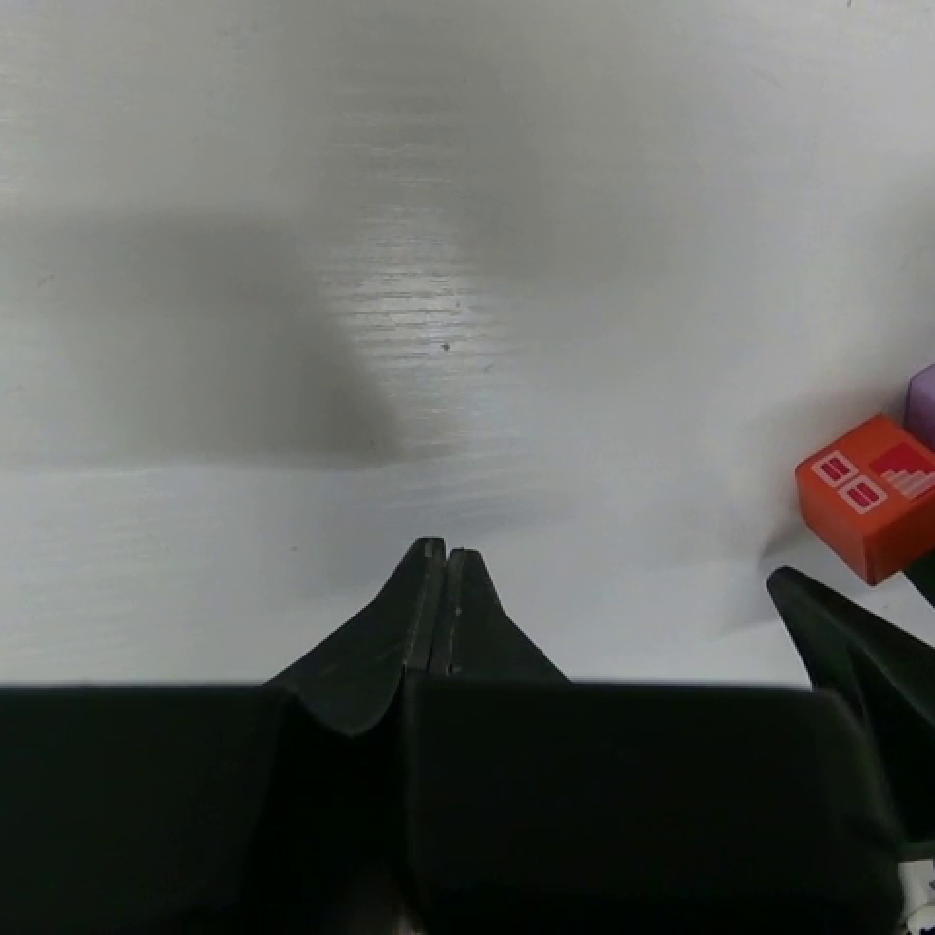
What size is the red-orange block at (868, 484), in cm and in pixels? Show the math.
True size ≈ 4.1 cm
Endpoints: (830, 446), (932, 548)
Size in pixels = √((932 - 830)² + (548 - 446)²) = 144 px
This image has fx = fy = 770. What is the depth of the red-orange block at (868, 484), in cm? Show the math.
Distance from the camera = focal length × true size / size in pixels = 770 × 4.1 / 144 = 21.9 cm
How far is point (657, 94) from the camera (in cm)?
12.9
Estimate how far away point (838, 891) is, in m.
0.029
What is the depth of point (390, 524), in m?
0.169
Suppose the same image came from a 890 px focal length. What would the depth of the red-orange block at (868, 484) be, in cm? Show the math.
Distance from the camera = focal length × true size / size in pixels = 890 × 4.1 / 144 = 25.3 cm
